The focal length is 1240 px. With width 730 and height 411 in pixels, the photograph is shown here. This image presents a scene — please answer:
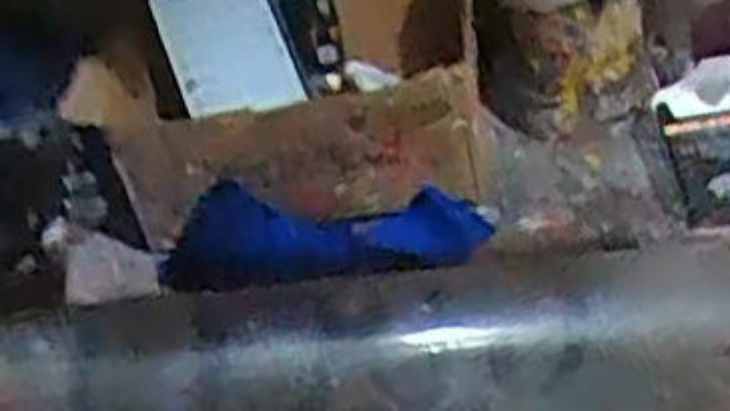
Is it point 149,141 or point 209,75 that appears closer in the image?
point 149,141

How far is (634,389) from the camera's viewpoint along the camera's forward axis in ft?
1.81

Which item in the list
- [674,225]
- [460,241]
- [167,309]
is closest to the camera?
[167,309]

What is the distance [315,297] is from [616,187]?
217 millimetres

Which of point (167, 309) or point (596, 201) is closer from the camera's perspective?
point (167, 309)

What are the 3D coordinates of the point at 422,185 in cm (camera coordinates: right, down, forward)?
(3.3, -1.1, 70.6)

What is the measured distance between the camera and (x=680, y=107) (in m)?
0.71

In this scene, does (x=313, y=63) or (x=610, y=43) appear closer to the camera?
(x=610, y=43)

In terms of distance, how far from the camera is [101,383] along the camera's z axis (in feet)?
1.82

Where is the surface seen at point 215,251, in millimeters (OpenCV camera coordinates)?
(-86, 27, 738)

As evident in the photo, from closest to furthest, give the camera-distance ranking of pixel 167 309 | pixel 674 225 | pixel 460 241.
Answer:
1. pixel 167 309
2. pixel 674 225
3. pixel 460 241

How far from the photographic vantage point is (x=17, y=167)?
0.72 metres

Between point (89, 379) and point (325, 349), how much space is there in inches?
4.04

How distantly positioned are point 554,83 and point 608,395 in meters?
0.25

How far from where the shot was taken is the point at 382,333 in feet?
1.82

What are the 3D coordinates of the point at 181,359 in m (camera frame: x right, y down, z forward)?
(-0.081, 0.069, 0.562)

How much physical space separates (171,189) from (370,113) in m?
0.12

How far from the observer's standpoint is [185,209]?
70.7cm

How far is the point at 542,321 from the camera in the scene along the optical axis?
1.817ft

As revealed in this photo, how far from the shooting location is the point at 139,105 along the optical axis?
0.76 m

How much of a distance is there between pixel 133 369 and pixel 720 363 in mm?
267

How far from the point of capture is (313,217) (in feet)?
2.31

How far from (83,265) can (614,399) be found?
0.33 m
